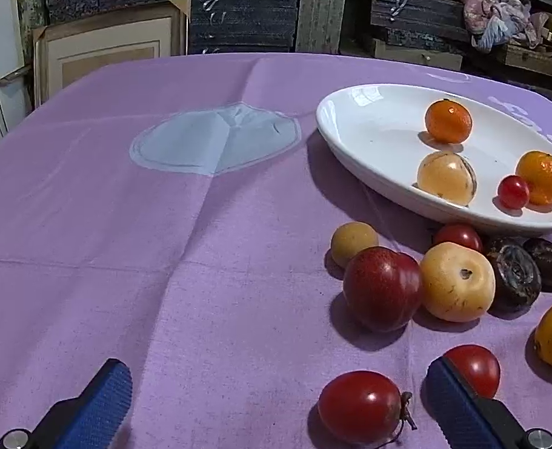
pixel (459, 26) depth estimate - 1159 mm.
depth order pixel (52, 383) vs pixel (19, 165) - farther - Pixel (19, 165).
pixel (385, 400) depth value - 123 mm.
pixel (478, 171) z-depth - 304 mm.
